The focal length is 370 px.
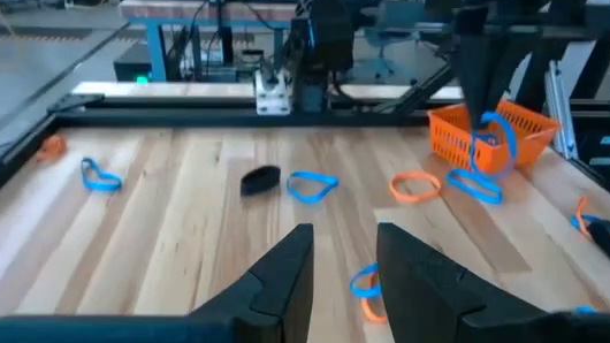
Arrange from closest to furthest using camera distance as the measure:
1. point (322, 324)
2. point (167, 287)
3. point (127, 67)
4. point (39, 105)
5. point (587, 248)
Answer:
point (322, 324) < point (167, 287) < point (587, 248) < point (127, 67) < point (39, 105)

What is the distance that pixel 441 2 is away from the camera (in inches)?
11.76

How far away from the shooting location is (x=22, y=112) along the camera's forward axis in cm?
249.1

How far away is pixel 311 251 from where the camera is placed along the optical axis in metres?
0.087

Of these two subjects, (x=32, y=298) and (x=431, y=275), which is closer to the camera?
(x=431, y=275)

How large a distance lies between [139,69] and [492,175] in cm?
184.4

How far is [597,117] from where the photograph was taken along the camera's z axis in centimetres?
61.4

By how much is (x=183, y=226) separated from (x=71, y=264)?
0.099 metres

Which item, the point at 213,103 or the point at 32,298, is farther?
the point at 213,103

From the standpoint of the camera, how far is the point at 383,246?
94 mm

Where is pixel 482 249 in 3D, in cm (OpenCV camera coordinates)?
(17.7, 7.8, 36.4)

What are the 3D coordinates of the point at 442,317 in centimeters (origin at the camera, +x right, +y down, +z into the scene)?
(2.4, 2.5, 6.4)

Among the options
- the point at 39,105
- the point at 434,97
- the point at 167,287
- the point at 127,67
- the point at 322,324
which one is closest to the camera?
the point at 322,324

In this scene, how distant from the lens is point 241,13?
1.467 m

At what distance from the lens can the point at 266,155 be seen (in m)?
0.499

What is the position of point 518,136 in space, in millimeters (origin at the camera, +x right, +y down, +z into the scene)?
(315, -52, 539)

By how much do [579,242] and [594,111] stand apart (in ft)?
1.251

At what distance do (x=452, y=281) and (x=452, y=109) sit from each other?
502mm

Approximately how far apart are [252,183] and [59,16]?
5.485m

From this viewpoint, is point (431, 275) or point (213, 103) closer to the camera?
point (431, 275)

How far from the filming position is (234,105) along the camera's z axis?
600mm

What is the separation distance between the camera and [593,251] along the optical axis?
1.201 feet

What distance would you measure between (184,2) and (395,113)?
119.7 cm
